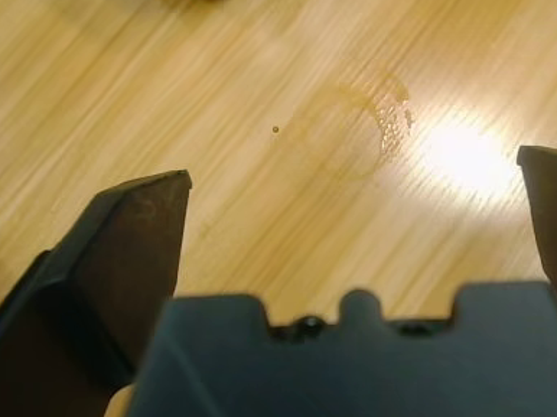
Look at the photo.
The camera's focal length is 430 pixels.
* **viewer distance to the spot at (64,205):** 26.4 centimeters.
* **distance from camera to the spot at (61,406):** 8.2 centimeters.
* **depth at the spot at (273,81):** 26.2 centimeters.
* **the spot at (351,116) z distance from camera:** 25.7 centimeters.
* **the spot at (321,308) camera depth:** 24.9 centimeters.
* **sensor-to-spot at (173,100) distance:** 26.5 centimeters.
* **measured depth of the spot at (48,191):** 26.5 centimeters.
